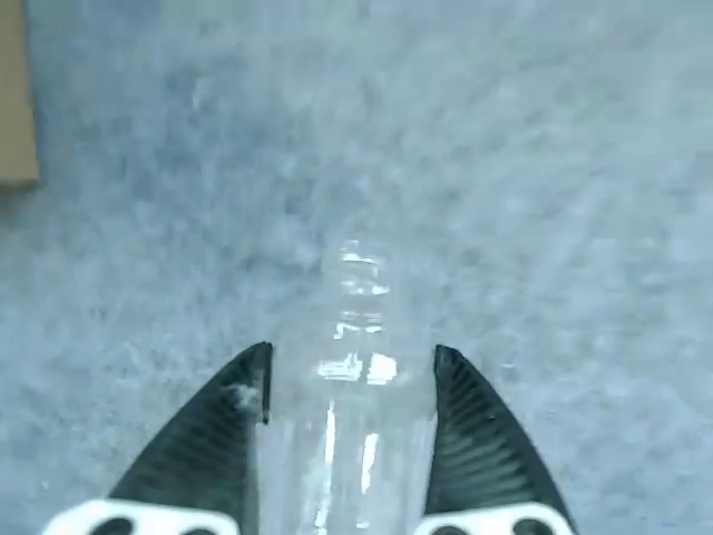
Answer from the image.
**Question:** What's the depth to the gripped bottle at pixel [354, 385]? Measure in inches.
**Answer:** 7.3 inches, roughly.

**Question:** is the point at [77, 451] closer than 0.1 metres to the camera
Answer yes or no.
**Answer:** no

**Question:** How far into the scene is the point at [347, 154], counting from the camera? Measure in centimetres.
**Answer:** It's 16.8 centimetres away.

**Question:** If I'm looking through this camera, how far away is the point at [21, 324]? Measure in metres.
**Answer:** That's 0.171 metres.

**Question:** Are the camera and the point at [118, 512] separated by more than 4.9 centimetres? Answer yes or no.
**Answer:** yes

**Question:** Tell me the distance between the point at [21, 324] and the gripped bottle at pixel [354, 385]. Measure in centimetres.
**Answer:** approx 11.6 centimetres

